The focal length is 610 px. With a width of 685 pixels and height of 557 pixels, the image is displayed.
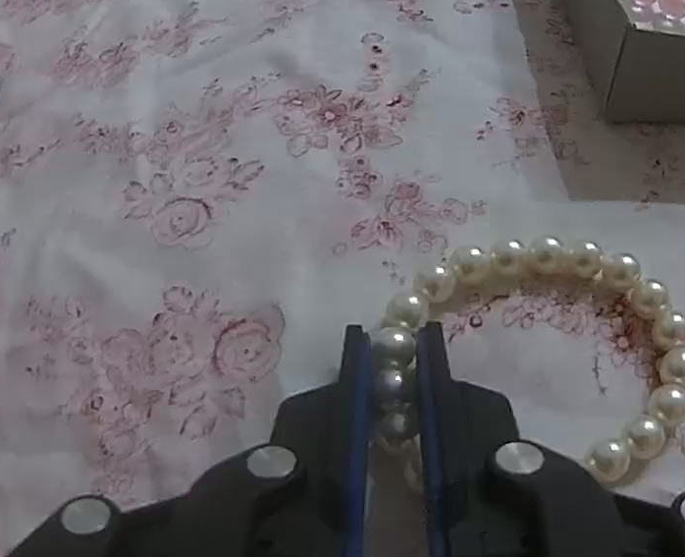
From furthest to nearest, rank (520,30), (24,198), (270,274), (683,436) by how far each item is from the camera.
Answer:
(520,30) → (24,198) → (270,274) → (683,436)

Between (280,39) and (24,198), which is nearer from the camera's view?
(24,198)

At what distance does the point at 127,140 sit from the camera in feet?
0.58

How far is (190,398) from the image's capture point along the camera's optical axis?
13.1cm

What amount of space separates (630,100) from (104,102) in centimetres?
16.8

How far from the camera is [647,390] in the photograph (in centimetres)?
12.1

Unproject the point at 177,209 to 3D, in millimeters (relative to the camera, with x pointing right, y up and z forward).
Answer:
(-45, 18, 160)

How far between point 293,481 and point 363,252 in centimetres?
8.0

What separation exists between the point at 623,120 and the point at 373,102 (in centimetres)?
7.6

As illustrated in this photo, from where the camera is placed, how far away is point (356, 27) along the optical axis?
19.7 cm

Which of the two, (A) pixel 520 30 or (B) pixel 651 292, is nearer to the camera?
(B) pixel 651 292

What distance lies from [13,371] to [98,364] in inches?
1.01

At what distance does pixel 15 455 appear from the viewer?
0.12m

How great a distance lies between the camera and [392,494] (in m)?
0.12

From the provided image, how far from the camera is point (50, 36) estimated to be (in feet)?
0.71

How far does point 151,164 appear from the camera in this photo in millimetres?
170

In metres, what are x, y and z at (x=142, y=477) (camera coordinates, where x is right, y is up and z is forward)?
(-0.044, -0.044, 0.122)

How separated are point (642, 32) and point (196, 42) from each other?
0.15 meters

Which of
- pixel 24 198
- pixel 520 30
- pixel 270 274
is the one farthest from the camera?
pixel 520 30

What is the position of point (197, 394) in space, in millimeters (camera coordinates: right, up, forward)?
(-33, -26, 132)

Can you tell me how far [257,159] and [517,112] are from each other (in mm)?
78

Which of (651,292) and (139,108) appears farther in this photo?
(139,108)

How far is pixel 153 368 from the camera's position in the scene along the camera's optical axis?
13.6 centimetres
